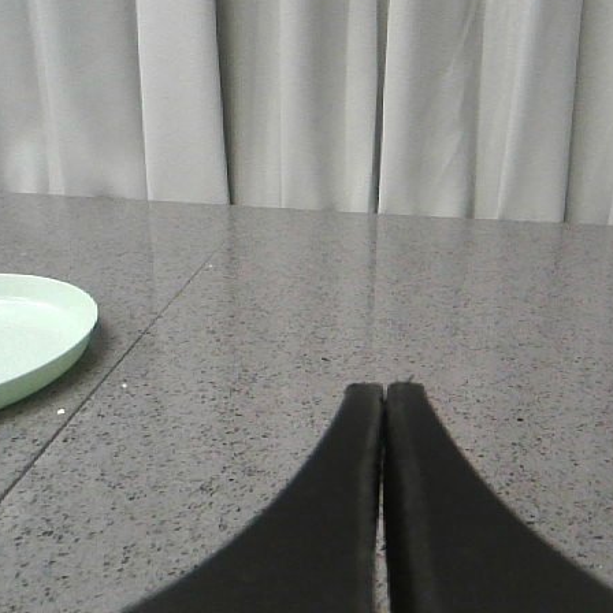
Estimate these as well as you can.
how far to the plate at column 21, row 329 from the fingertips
41.2 centimetres
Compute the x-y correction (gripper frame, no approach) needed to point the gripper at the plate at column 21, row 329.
23.9 centimetres left, 13.3 centimetres down
